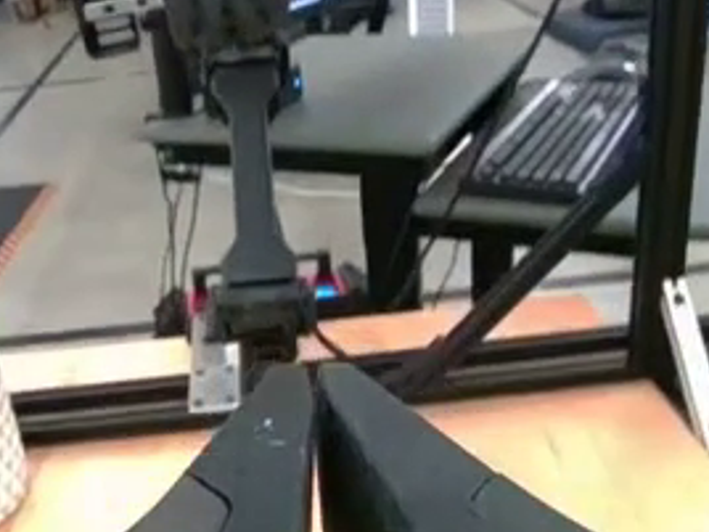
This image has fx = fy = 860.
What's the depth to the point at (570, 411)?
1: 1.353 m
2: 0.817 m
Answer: 2
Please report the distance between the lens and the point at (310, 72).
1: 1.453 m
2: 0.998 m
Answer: 1
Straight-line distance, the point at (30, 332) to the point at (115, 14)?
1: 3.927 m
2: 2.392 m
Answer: 2
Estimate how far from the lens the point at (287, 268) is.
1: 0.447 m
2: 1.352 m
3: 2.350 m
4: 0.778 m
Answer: 4
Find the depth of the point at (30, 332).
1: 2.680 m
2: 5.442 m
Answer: 1
